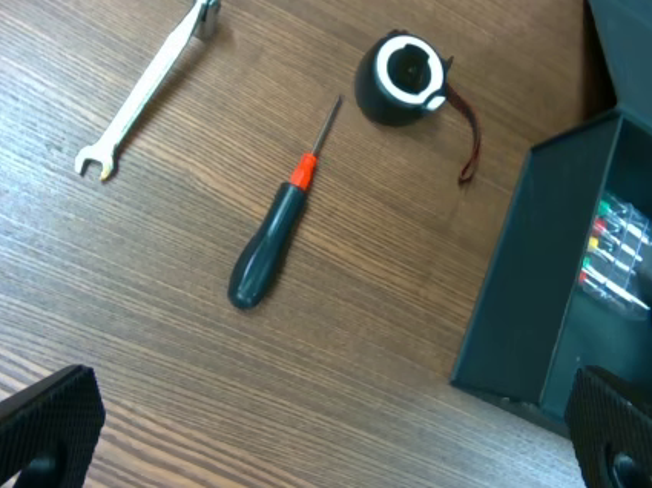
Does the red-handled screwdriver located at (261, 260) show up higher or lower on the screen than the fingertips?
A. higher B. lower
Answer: A. higher
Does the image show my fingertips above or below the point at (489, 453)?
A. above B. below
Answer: A. above
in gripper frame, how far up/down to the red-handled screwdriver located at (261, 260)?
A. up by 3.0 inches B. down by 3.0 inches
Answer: B. down by 3.0 inches
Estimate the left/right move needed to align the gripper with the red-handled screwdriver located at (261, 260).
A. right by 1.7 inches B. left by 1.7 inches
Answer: B. left by 1.7 inches
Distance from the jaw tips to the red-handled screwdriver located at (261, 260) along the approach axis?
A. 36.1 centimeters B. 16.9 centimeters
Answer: B. 16.9 centimeters
